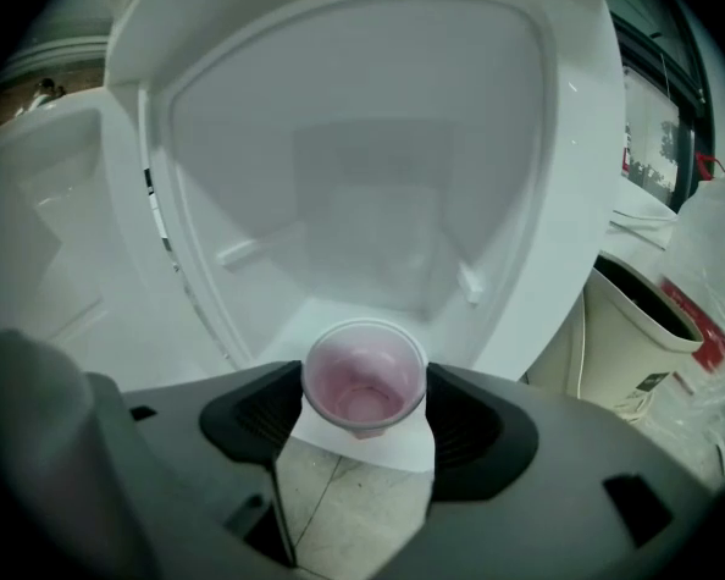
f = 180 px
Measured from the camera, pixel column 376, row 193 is 18.7 cm away.
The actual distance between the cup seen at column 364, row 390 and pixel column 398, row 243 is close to 16.2 cm.
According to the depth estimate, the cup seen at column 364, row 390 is 10.7 cm from the camera.
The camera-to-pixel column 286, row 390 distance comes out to 7.3 cm.
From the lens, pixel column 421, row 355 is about 9.4 cm away.
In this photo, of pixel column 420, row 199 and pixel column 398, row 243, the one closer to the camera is pixel column 420, row 199.
